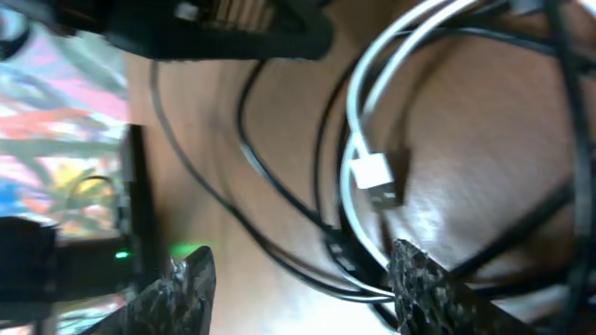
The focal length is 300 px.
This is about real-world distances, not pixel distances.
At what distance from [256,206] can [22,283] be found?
25.3 cm

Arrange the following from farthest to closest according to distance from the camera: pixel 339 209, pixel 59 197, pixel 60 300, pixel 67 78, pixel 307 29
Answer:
1. pixel 59 197
2. pixel 67 78
3. pixel 60 300
4. pixel 339 209
5. pixel 307 29

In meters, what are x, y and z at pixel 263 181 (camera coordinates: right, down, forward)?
(-0.023, 0.011, 0.213)

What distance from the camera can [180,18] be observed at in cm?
11.2

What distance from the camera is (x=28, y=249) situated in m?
0.29

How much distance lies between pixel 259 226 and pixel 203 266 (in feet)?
0.43

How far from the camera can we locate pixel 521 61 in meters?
0.10

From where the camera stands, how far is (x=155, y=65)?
0.44 meters

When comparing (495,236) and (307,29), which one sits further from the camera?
(307,29)

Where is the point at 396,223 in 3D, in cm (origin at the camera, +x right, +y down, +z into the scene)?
(4.5, 2.6, 13.5)

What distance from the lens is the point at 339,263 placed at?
15.6 cm

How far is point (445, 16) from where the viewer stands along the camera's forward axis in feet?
0.40

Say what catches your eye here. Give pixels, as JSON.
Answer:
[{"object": "white cable", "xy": [368, 103]}]

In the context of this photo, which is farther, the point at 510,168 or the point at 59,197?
the point at 59,197

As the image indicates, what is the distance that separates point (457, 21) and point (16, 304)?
404 mm

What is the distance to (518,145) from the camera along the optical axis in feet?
0.34

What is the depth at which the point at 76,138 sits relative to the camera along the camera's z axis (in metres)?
0.90

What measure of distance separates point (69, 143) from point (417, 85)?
107.6cm
